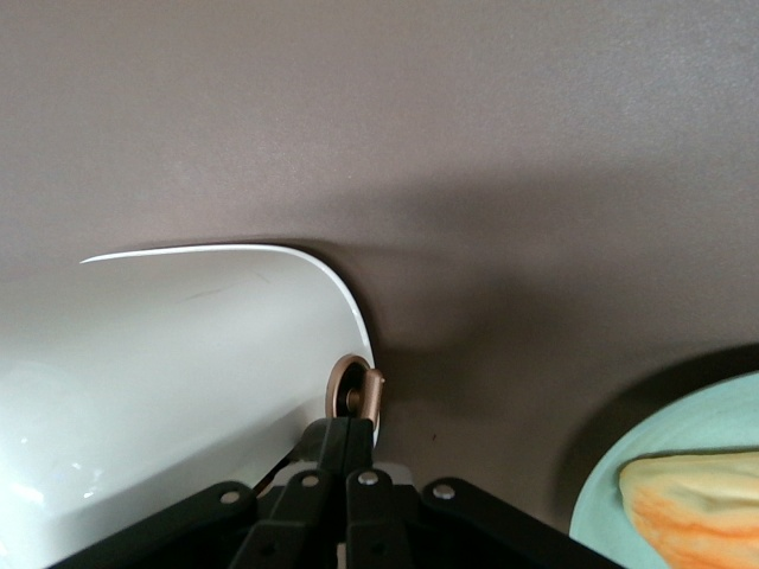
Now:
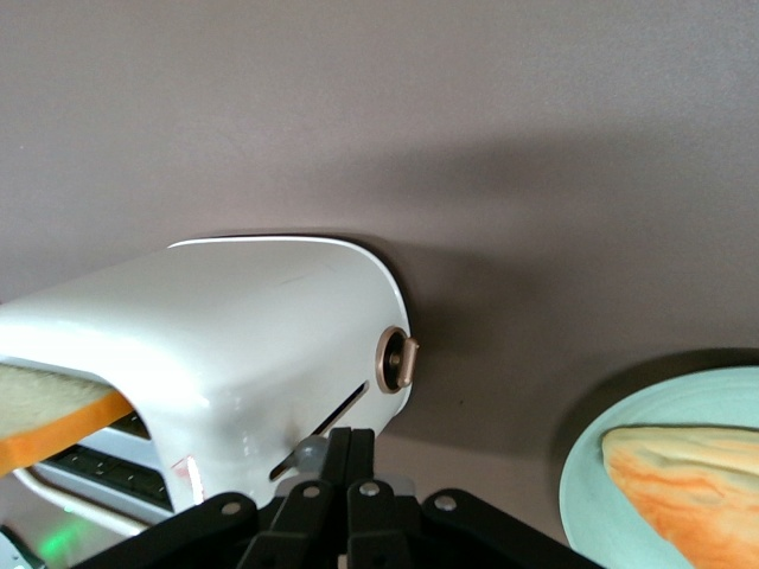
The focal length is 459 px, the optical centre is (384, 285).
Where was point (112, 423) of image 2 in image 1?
out of view
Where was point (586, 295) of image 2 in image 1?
[583, 286]
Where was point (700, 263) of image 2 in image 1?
[729, 230]
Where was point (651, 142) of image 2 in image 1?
[651, 75]
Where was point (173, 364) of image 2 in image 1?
out of view
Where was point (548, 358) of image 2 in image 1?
[540, 372]
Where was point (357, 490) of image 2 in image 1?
on the gripper
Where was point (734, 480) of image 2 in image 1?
out of view
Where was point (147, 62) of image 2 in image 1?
[43, 45]
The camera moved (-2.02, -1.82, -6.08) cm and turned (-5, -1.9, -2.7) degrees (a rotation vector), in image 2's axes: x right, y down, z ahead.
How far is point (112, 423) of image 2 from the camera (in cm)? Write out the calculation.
Match in image 1: out of view, so can't triangulate
Depth ≈ 22.2 cm
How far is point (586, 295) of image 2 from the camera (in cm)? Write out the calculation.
Match in image 1: (583, 286)
Lens distortion: small
With the camera's turn undone = (583, 286) rotated by (5, 1.9, 2.7) degrees = (603, 255)
Disparity in y = 255 - 295 = -40 px
Pixels from centre = 255 - 285 = -30 px
Depth = (focal length · move down - pixels from centre · move ahead) / disparity = (459 · (-1.82) - (-30) · (-6.08)) / (-40) = (-835.38 - 182.4) / (-40) = -1017.78 / (-40) = 25.4 cm
